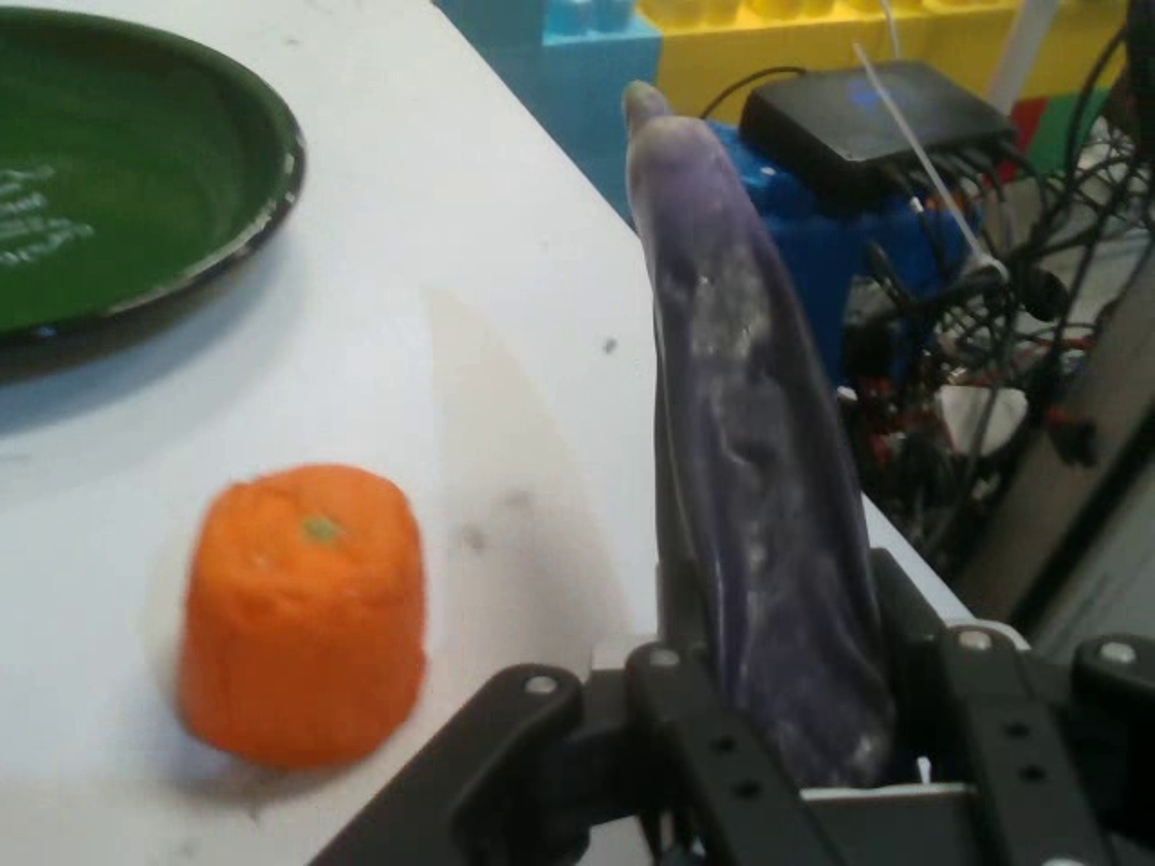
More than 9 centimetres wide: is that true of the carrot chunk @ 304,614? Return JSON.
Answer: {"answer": false}
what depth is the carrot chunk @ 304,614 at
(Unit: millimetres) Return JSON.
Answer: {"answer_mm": 229}
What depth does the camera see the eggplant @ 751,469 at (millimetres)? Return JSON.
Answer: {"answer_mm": 170}
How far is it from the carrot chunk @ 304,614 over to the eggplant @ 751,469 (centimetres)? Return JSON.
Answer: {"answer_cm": 10.8}
